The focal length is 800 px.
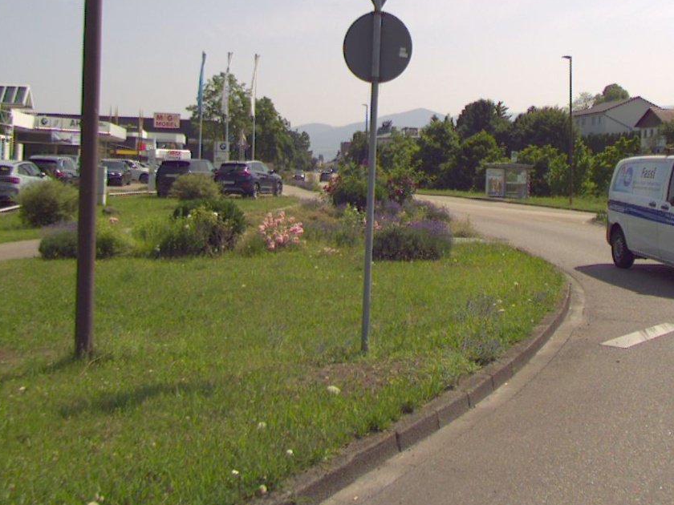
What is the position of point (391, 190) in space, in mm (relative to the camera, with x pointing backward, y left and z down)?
(-23702, -1654, -1792)

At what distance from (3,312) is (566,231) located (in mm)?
15653

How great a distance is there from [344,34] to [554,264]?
7114 millimetres

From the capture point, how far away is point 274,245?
45.7 feet

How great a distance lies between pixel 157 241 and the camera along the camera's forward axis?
1379 cm

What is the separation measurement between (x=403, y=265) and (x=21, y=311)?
18.1 feet

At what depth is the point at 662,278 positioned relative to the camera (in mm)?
11885

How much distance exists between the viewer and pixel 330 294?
9.72m

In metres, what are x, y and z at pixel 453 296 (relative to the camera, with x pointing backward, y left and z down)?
(-9.23, -1.35, 0.48)

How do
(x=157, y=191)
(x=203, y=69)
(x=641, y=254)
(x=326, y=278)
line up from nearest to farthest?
(x=326, y=278), (x=641, y=254), (x=157, y=191), (x=203, y=69)

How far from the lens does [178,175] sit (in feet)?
92.9

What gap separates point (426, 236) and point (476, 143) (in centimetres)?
6425

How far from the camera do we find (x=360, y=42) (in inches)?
262

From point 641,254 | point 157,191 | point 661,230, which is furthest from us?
point 157,191

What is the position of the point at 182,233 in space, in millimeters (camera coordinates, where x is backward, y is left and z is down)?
(-13663, 2630, -322)

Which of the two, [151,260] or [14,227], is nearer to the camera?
[151,260]

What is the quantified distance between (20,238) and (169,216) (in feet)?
15.3

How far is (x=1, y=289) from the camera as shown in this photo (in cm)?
1058

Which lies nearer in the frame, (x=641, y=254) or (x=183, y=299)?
(x=183, y=299)

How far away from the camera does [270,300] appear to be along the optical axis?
9678 millimetres

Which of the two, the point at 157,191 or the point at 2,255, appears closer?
the point at 2,255

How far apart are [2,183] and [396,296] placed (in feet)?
68.2

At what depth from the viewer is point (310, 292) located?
9.91 meters
